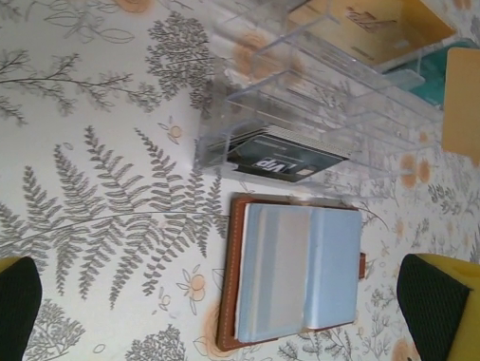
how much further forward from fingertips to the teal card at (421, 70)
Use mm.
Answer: Roughly 180 mm.
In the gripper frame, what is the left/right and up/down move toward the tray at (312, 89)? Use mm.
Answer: Right 86 mm; down 32 mm.
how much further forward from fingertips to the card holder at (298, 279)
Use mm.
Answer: Roughly 139 mm.
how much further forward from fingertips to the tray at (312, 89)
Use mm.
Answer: Roughly 240 mm.
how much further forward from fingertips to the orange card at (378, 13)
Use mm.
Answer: Roughly 137 mm.
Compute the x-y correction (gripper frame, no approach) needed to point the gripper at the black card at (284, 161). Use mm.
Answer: Right 47 mm; down 50 mm.
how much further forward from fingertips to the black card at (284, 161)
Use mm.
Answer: Roughly 147 mm.
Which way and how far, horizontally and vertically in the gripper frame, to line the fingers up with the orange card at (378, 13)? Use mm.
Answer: Right 88 mm; up 46 mm.
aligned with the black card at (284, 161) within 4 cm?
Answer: No.
